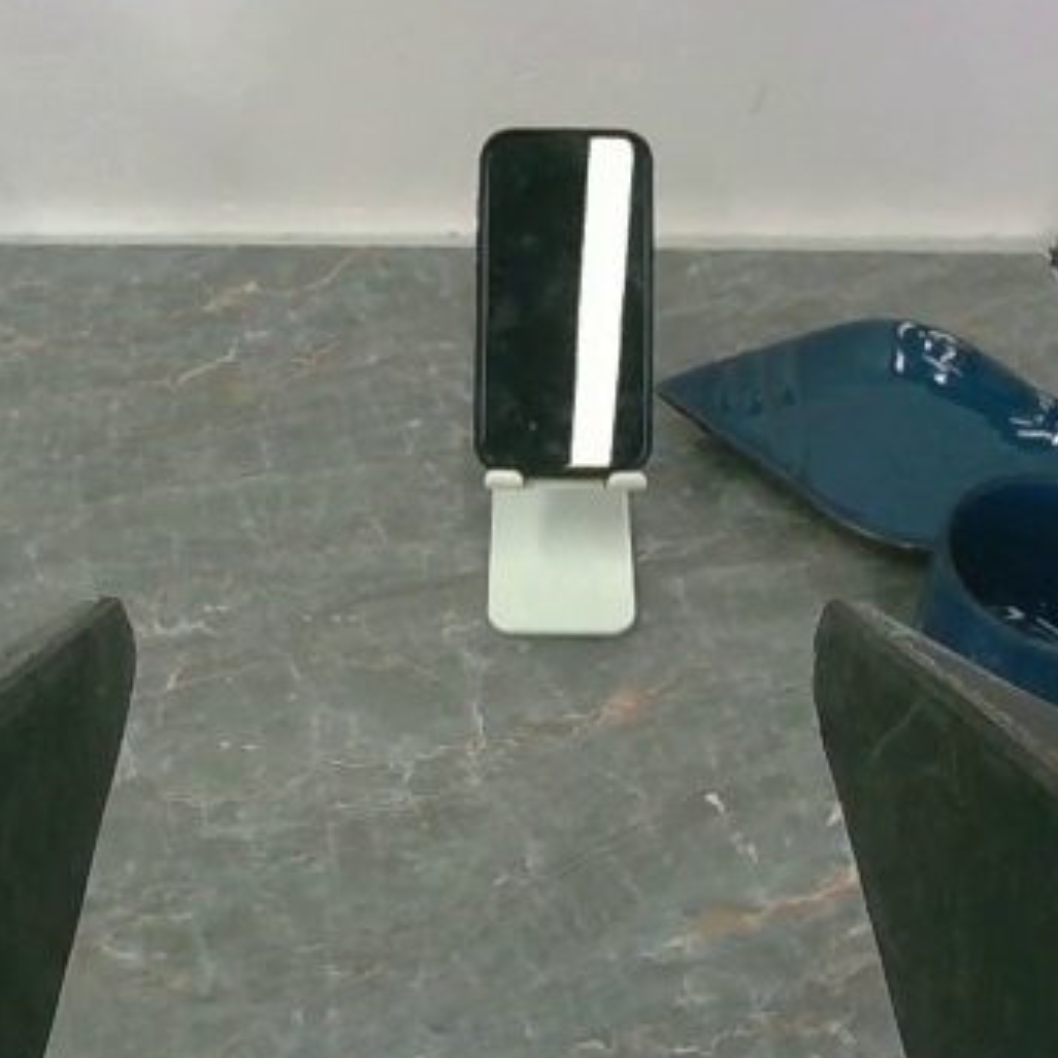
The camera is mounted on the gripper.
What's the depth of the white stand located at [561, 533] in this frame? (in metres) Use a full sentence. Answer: Along the camera's viewing axis, the white stand located at [561, 533] is 0.572 m out.
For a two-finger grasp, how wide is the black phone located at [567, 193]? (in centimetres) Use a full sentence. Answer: Side to side, the width of the black phone located at [567, 193] is about 7.3 cm.
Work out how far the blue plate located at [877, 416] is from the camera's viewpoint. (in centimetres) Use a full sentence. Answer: The z-distance from the camera to the blue plate located at [877, 416] is 60.9 cm.
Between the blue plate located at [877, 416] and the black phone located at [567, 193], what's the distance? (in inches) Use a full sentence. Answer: The Euclidean distance from the blue plate located at [877, 416] to the black phone located at [567, 193] measures 8.2 in.
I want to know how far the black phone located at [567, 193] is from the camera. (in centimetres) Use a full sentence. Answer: Seen from the camera, the black phone located at [567, 193] lies at a depth of 51.6 cm.
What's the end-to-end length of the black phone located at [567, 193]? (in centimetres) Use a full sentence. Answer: The longest side of the black phone located at [567, 193] is approximately 14.7 cm.
